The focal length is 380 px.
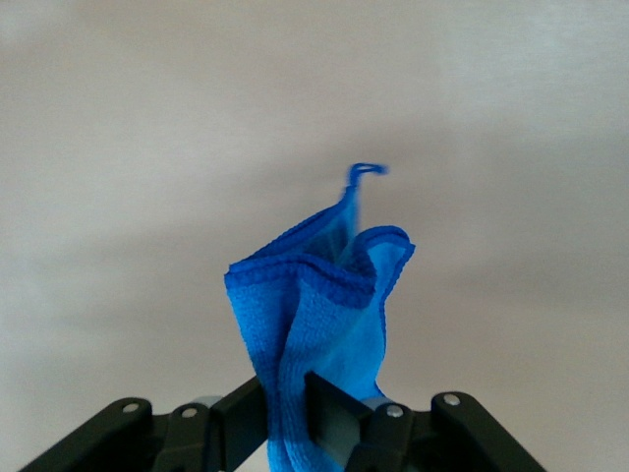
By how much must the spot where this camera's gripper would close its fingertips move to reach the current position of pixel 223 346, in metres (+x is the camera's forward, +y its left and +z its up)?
(0.374, 0.122, -0.095)

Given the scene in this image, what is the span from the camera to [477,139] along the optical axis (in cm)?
34.7

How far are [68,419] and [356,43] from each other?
0.83 metres

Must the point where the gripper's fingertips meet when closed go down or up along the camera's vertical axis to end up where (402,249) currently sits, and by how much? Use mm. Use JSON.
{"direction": "up", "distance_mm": 55}

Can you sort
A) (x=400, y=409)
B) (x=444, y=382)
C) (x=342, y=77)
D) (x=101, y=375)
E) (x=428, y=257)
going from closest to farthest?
(x=400, y=409) → (x=342, y=77) → (x=428, y=257) → (x=444, y=382) → (x=101, y=375)

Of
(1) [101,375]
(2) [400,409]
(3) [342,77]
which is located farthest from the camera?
(1) [101,375]

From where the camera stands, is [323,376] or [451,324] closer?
[323,376]

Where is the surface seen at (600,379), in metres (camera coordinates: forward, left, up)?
(0.377, -0.283, -0.142)

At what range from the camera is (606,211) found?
0.33 m

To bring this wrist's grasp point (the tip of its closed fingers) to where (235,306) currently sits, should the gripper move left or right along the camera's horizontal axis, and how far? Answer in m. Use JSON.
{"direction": "left", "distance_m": 0.019}

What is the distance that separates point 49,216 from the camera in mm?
563

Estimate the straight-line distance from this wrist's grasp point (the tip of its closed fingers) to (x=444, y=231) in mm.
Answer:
269

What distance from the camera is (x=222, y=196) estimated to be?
460 mm

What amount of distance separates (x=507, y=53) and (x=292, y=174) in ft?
0.76

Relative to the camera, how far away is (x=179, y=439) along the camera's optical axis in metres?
0.10

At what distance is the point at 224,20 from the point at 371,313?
1.212 ft

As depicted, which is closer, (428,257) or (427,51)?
(427,51)

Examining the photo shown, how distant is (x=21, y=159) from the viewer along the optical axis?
546 mm

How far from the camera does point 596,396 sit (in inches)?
15.11

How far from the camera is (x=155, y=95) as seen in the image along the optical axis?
17.63 inches

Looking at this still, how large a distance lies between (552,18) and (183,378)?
62.3 centimetres

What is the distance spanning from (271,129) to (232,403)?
1.123 feet

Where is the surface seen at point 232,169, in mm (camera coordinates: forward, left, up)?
(444, 99, 79)

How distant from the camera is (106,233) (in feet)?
1.76

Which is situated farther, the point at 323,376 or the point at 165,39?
the point at 165,39

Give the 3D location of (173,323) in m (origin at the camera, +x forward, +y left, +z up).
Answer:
(0.554, 0.210, -0.125)

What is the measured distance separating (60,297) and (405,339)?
1.822 ft
